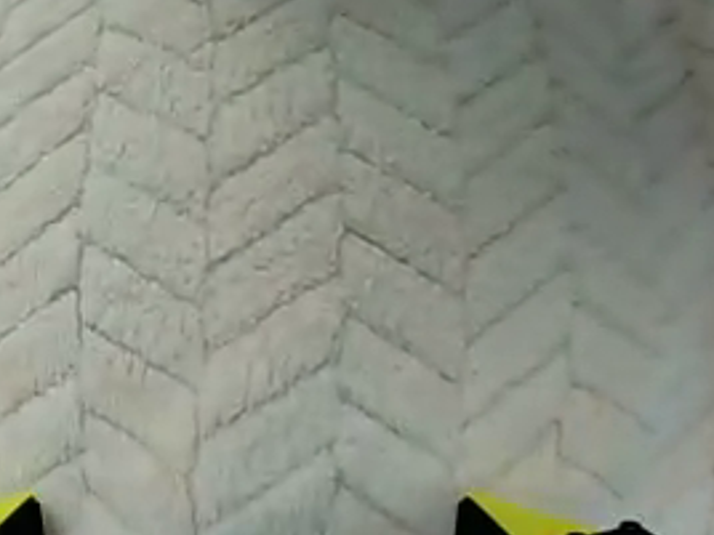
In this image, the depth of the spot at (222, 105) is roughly 0.114 m.
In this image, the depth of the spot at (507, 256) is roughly 0.120 m.
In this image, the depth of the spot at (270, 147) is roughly 0.115 m.
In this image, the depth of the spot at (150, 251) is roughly 0.108 m.
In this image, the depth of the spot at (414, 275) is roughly 0.116 m.
